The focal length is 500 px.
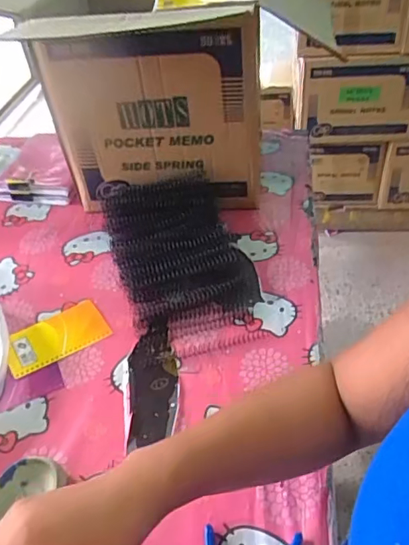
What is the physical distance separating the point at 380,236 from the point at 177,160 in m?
1.58

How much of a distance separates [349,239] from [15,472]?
1.88 meters

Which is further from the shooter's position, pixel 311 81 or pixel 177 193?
pixel 311 81

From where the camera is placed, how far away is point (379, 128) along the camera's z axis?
6.157ft

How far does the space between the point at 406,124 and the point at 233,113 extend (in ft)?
4.40

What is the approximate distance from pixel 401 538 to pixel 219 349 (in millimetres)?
421

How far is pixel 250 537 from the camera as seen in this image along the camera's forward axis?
446 mm

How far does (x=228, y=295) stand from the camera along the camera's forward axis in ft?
2.22

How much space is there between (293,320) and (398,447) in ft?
1.35

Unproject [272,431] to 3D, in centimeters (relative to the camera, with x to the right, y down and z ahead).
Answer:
(5.1, 11.8, 36.5)

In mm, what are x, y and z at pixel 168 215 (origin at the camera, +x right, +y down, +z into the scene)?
(-52, -84, 761)

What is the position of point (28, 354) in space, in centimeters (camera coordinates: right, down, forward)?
(-22.3, 10.5, 64.5)

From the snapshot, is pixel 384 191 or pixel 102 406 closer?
pixel 102 406

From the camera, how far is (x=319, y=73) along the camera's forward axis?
70.37 inches

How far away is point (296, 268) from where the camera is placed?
714 millimetres

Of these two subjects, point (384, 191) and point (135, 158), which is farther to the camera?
point (384, 191)

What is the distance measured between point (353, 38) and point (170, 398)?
1.54 metres

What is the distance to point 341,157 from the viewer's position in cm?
197.4

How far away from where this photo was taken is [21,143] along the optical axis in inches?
44.94

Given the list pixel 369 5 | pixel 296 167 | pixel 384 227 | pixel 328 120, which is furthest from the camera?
pixel 384 227

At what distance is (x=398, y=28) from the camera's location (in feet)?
5.30

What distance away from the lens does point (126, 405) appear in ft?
1.87

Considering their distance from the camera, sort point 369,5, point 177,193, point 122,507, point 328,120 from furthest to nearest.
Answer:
point 328,120 → point 369,5 → point 177,193 → point 122,507
